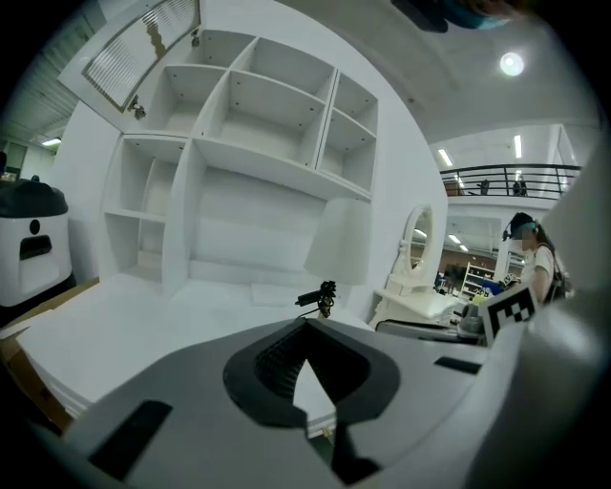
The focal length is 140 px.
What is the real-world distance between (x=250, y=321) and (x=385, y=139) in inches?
54.38

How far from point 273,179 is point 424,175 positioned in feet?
5.155

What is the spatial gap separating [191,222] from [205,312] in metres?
0.361

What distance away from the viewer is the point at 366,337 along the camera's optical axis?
0.076 metres

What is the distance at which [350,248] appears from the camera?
273mm

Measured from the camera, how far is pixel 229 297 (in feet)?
1.614

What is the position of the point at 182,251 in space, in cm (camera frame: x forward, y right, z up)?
(44.4, -45.7, -2.1)

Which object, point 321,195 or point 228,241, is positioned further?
point 321,195

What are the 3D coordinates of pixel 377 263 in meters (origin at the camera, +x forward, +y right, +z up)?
(1.010, 0.543, -0.129)

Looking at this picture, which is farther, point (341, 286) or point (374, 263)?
point (374, 263)

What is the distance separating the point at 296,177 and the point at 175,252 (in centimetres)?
51.0

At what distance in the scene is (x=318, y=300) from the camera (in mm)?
358

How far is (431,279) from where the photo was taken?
154.8 cm

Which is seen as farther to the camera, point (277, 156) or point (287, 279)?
point (287, 279)

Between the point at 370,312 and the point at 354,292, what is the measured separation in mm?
350

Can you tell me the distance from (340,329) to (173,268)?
53.5 centimetres

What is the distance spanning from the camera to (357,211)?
27.5 centimetres

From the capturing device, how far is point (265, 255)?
0.692 metres

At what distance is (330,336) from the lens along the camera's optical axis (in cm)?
7.9

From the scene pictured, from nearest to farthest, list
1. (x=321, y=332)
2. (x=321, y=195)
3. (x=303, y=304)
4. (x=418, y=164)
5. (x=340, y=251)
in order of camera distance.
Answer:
(x=321, y=332) < (x=340, y=251) < (x=303, y=304) < (x=321, y=195) < (x=418, y=164)

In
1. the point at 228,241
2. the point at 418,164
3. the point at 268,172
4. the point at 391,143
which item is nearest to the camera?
the point at 268,172

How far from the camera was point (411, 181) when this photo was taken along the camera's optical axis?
3.505 feet

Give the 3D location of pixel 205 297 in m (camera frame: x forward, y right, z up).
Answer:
(0.441, -0.356, -0.185)
